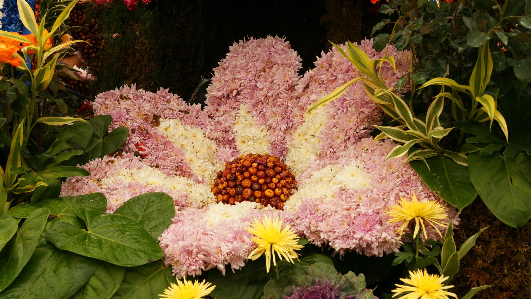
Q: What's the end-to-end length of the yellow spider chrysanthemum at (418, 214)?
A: Best guess, 4.3 in.
